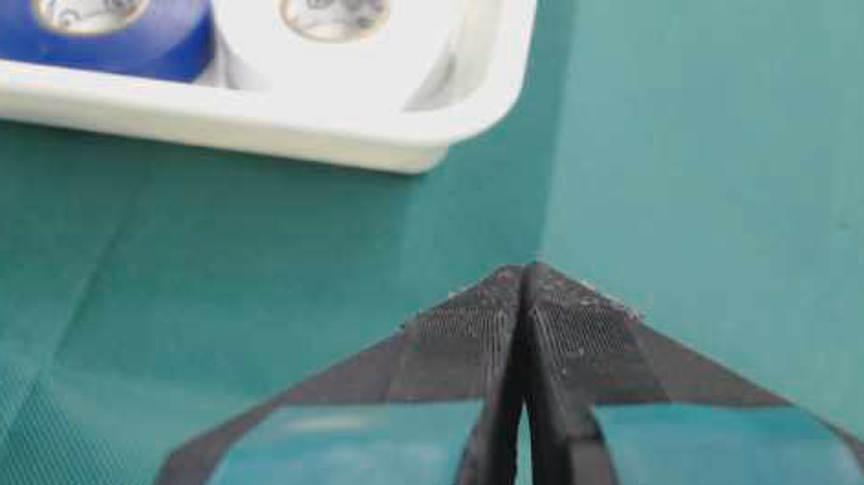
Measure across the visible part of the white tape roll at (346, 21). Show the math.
Real span ≈ 6.5 cm
Edge pixels: (218, 24), (454, 24)
Span in the image = 454 − 218 = 236 px
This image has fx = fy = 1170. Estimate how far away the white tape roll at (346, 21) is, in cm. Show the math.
Depth = focal length × real span / span in the image = 1170 × 6.5 / 236 = 32.2 cm
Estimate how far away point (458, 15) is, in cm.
35.4
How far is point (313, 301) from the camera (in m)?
0.287
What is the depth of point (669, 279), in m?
0.299
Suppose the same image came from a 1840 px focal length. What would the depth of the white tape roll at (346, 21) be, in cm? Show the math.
Depth = focal length × real span / span in the image = 1840 × 6.5 / 236 = 50.7 cm
